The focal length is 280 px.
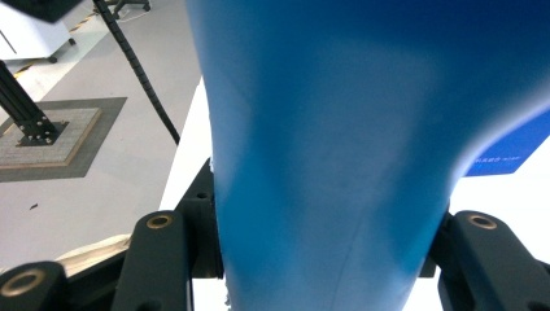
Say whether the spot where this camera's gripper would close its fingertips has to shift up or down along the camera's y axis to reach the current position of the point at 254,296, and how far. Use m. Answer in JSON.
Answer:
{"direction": "down", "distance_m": 0.031}

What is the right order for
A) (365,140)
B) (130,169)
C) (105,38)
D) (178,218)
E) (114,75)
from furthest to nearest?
(105,38) > (114,75) > (130,169) > (178,218) > (365,140)

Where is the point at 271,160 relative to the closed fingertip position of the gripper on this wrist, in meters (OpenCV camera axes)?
(-0.009, -0.006, -0.060)

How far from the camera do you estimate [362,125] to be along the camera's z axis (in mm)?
46

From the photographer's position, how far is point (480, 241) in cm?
6.4

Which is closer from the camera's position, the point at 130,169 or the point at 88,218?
the point at 88,218

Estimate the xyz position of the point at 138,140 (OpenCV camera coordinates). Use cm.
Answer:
(-77.6, -8.2, 159.9)

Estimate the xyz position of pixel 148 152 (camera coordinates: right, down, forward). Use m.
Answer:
(-0.687, -0.015, 1.533)

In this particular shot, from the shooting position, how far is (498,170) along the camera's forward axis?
11.88 inches

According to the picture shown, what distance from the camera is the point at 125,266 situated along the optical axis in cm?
5.7

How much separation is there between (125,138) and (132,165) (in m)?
0.243

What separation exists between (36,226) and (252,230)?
1612 mm

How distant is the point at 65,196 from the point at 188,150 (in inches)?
53.21

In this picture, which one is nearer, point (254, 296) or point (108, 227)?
point (254, 296)

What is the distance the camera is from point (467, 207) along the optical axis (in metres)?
0.278

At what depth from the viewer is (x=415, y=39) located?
3.8cm

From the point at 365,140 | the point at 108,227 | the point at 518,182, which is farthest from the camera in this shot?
the point at 108,227

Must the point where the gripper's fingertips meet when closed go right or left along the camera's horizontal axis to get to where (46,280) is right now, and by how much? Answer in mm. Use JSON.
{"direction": "left", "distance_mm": 53}

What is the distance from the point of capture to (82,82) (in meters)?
2.046

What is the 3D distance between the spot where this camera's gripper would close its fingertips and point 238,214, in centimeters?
5.2

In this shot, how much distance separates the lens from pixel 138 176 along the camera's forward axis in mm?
1416

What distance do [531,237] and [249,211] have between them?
31.3cm

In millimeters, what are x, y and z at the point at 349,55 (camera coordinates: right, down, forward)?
(11, -14, 40)

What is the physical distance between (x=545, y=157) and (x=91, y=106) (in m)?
2.166

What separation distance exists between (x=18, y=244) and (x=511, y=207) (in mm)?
1641

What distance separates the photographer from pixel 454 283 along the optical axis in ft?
0.223

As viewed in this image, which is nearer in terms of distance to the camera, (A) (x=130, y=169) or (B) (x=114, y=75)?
(A) (x=130, y=169)
